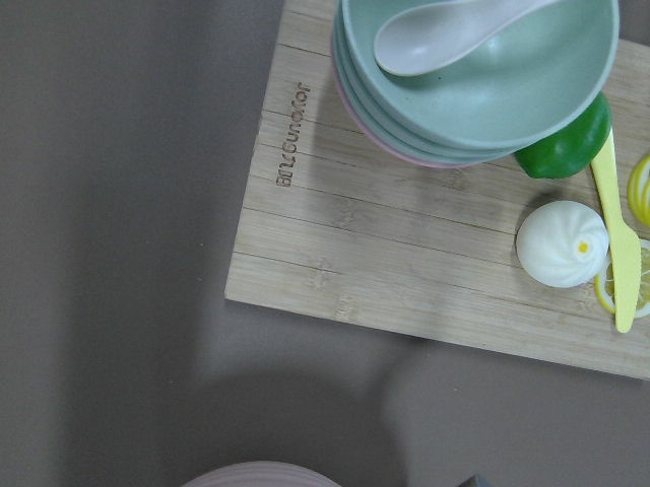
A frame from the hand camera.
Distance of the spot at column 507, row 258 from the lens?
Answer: About 33.6 cm.
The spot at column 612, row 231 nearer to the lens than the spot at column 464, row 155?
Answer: No.
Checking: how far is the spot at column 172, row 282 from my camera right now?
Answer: About 33.2 cm.
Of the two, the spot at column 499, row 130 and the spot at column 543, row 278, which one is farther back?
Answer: The spot at column 543, row 278.
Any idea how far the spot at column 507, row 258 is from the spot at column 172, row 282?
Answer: About 23.9 cm.
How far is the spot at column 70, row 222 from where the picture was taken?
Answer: About 32.4 cm.
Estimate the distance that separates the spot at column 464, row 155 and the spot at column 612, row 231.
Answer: About 16.8 cm.
